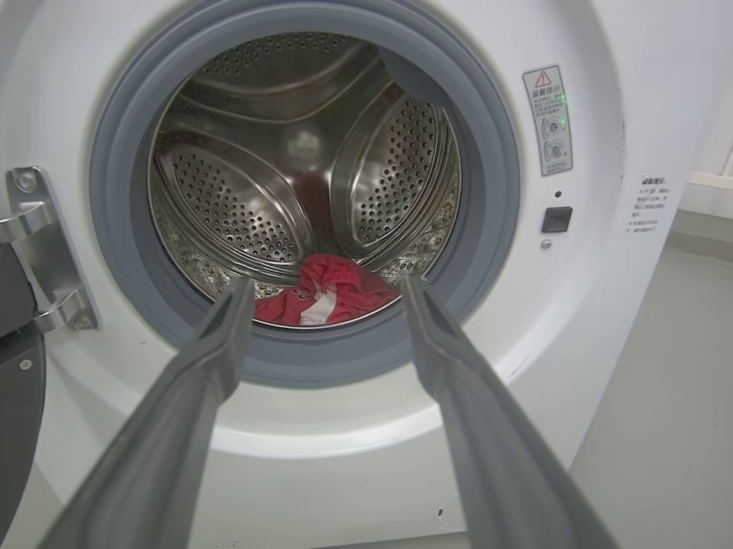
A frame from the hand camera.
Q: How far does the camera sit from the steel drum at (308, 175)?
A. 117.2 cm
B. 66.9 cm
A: B
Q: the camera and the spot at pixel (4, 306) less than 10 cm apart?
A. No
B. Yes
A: A
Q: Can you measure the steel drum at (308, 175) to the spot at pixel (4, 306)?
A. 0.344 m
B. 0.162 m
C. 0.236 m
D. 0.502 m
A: D
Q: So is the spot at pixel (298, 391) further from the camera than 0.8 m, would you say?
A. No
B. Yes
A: A
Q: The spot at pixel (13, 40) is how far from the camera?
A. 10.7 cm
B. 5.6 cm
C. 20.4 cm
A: C
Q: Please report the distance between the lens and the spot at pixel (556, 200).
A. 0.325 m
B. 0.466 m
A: A
